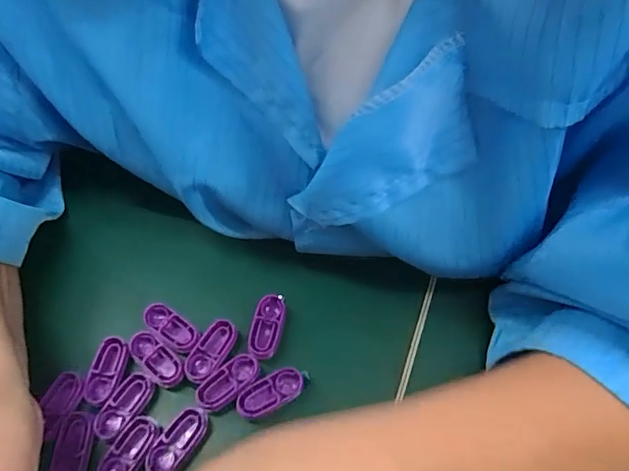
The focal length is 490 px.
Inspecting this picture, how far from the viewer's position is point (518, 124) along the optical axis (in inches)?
7.30

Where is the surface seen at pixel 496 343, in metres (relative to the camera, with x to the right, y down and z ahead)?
(0.088, 0.053, 0.243)

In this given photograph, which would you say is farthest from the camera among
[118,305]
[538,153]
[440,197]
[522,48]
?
[118,305]

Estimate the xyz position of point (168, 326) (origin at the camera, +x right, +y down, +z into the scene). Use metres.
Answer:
(-0.077, 0.048, 0.253)

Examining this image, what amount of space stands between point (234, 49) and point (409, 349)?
170mm

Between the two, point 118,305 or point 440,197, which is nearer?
point 440,197

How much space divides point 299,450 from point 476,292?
145 millimetres

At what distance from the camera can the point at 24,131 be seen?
254mm

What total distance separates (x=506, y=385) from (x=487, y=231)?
0.07 m

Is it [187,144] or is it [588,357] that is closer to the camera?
[588,357]

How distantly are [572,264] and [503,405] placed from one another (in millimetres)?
59

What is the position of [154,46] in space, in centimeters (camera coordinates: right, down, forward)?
(-6.7, -7.9, 19.9)

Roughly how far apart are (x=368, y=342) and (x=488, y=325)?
0.06 meters

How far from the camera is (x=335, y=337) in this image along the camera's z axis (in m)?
0.26

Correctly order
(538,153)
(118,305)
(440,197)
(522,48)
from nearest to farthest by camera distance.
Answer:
(522,48) < (538,153) < (440,197) < (118,305)

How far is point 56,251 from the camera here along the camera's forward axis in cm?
28.7

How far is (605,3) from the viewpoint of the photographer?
0.15 metres

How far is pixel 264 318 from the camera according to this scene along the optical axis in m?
0.26

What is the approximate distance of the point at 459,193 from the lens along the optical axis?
0.21 metres

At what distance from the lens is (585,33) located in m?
0.15

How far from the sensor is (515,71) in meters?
0.17

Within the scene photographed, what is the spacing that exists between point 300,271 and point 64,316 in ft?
0.46

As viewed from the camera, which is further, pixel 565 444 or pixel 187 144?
pixel 187 144
